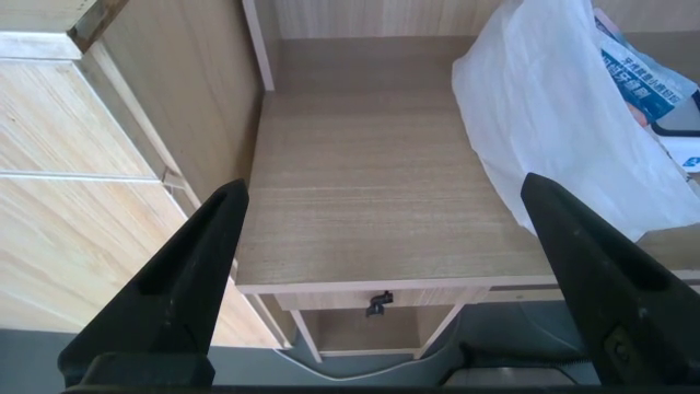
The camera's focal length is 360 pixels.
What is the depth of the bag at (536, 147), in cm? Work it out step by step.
Actual size ≈ 16.1 cm
Opposite edges: (487, 175), (623, 99)
Size in the image = √((623 - 487)² + (175 - 99)²) = 156 px
Distance from the camera = focal length · actual size / size in the image = 360 · 16.1 / 156 = 37.2 cm
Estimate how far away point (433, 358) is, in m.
0.987
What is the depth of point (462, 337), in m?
1.014
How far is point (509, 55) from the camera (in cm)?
40.5
